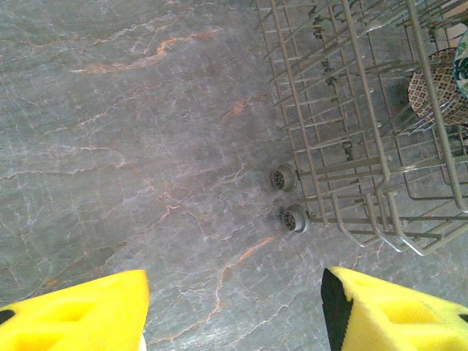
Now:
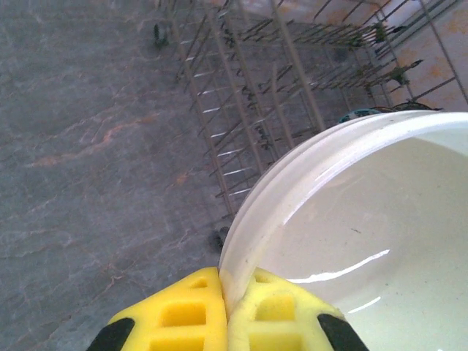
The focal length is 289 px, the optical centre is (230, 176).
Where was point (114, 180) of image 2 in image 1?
[169, 100]
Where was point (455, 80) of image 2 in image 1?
out of view
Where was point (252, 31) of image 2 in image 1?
out of view
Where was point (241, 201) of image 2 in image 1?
[297, 140]
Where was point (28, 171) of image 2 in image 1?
[75, 78]
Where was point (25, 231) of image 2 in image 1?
[75, 146]
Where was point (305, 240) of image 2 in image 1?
out of view
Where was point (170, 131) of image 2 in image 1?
[228, 53]
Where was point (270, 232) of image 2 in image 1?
moved
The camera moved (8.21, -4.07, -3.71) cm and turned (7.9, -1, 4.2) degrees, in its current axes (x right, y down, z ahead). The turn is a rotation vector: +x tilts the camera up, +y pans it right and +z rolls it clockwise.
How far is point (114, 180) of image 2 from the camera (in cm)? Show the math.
Same point in image 1: (169, 100)
Lens distortion: small
Corrected for the turn = (169, 100) rotated by (-7.9, 1, -4.2) degrees = (172, 146)
Shift in x = 172 − 114 = 58 px
Pixels from centre = 172 − 230 = -58 px
Depth = (focal length × move right − pixels from centre × move ahead) / shift = (289 × 8.21 − (-58) × (-3.71)) / 58 = (2372.69 − 215.18) / 58 = 2157.51 / 58 = 37.2 cm
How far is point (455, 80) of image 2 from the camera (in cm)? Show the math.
Same point in image 1: out of view, so can't triangulate
Depth ≈ 63.5 cm
